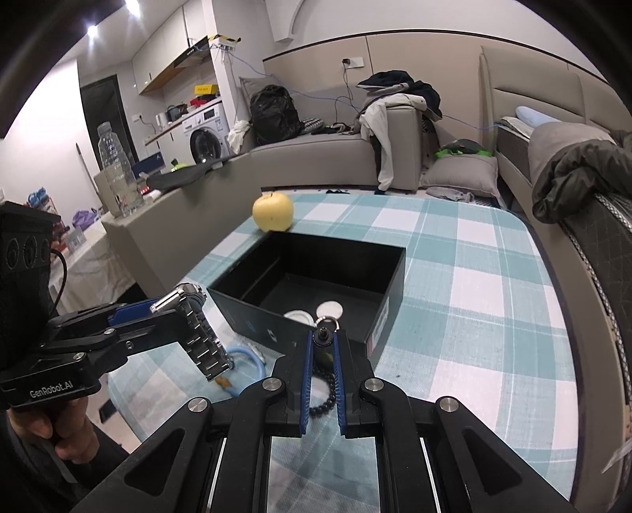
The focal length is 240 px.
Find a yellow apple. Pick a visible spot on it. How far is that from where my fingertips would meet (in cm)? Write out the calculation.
Where the fingertips would meet: at (325, 341), depth ≈ 12.9 cm
Yellow apple: at (273, 210), depth ≈ 40.3 cm
Forward = object depth − fingertip depth = 40.3 − 12.9 = 27.4 cm
Right of the fingertips ≈ -8.8 cm
Down from the fingertips ≈ -14.5 cm
Straight-line distance = √(forward² + right² + down²) = √(27.4² + (-8.8)² + (-14.5)²) = 32.2 cm
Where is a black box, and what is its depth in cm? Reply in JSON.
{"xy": [288, 271], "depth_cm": 34.0}
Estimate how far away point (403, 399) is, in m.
0.07
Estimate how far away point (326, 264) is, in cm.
29.5
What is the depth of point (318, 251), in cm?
28.7
